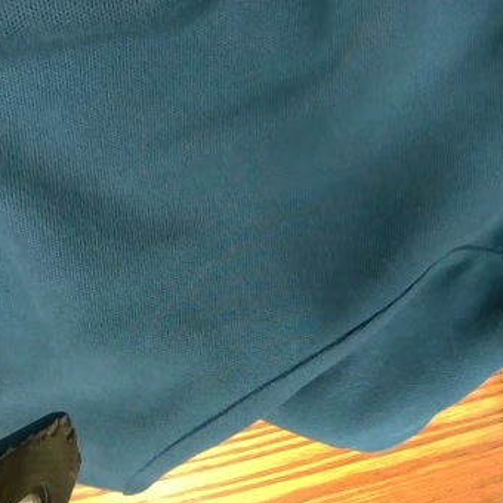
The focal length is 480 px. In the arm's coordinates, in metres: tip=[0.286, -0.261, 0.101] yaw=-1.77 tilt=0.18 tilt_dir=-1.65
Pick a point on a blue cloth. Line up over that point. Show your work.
Blue cloth: at (209, 209)
Spot straight below the gripper: (262, 241)
Error right in the image ≈ -0.020 m
Error up in the image ≈ 0.014 m
Image right, in the arm's axes = (cos(yaw), sin(yaw)) = (cos(-1.77), sin(-1.77)) = (-0.198, -0.980)
Image up, in the arm's axes = (-sin(yaw), cos(yaw)) = (0.980, -0.198)
Move = error right × image right + error up × image up = -0.020 × (-0.198, -0.980) + 0.014 × (0.980, -0.198) = (0.018, 0.017) m
Goal = tip + move = (0.286, -0.261) + (0.018, 0.017) = (0.304, -0.244) m
Length of the move = √(0.018² + 0.017²) = 0.025 m
Already lined up (within 0.02 m)? 0.025 ≥ 0.02, so no
